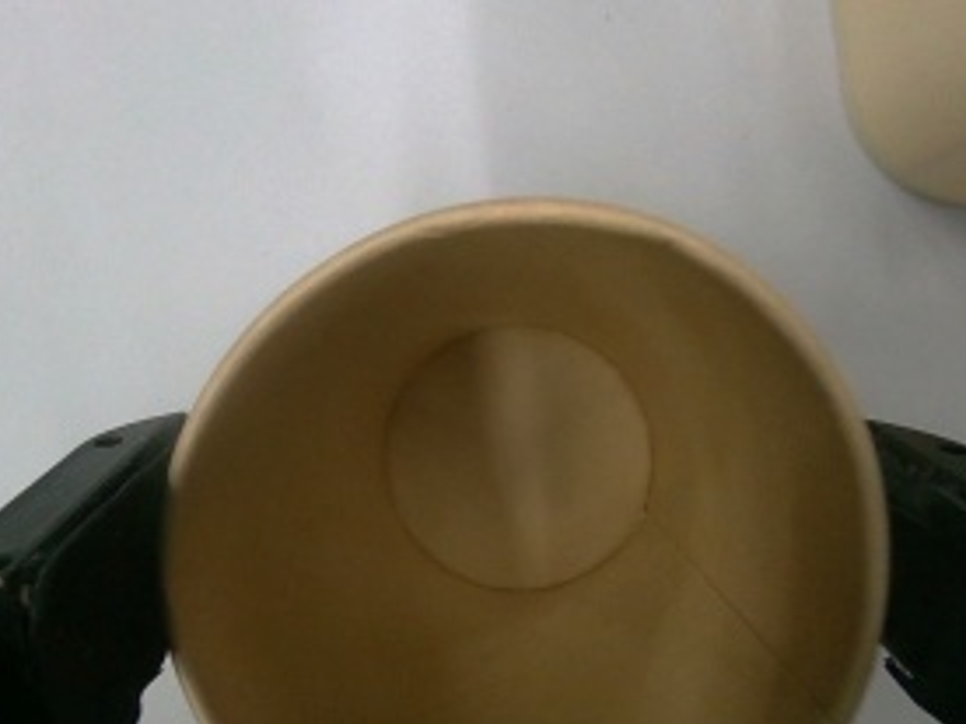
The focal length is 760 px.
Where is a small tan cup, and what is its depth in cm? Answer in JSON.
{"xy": [526, 561], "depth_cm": 15.4}
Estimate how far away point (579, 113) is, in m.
0.15
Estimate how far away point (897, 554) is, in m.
0.08
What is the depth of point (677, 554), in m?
0.11
